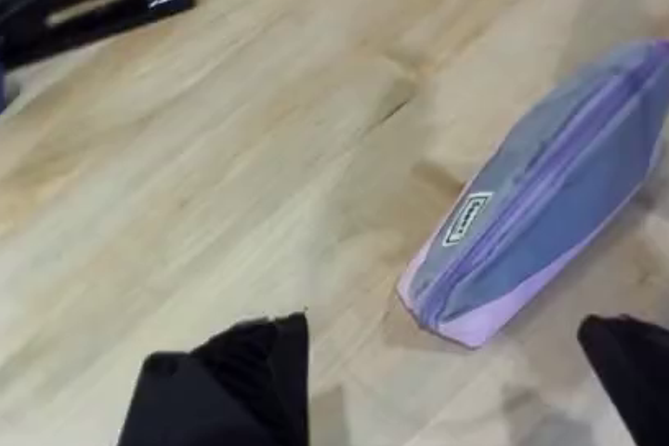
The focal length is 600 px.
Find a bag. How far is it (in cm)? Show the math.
Pixel: (545, 191)
Endpoints: (502, 142), (597, 233)
Span in the image = sqrt((597 - 502)^2 + (233 - 142)^2) = 132 px
Actual span ≈ 7.6 cm
Depth = focal length * actual span / span in the image = 600 * 7.6 / 132 = 34.5 cm
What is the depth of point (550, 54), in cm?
45.7
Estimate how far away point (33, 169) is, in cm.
47.7
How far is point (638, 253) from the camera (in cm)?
39.8
